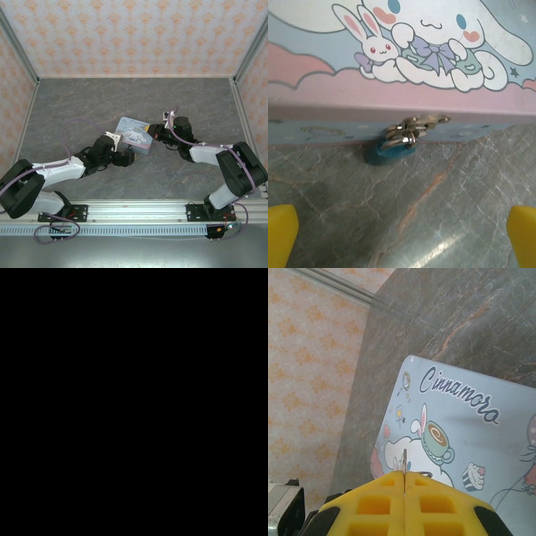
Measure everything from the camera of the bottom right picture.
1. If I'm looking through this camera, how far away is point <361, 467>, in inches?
18 inches
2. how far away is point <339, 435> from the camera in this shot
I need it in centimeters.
72 centimeters
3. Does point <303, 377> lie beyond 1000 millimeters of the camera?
nope
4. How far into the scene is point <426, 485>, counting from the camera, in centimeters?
8 centimeters
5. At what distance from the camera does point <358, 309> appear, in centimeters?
76 centimeters
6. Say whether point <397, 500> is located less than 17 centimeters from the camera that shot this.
yep
